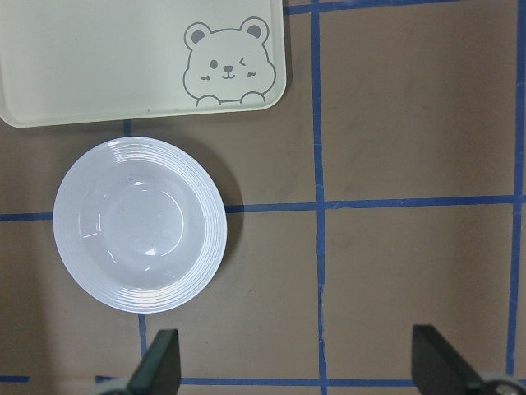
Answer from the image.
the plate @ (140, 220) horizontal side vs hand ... left
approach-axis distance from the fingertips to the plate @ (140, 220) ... 0.346 metres
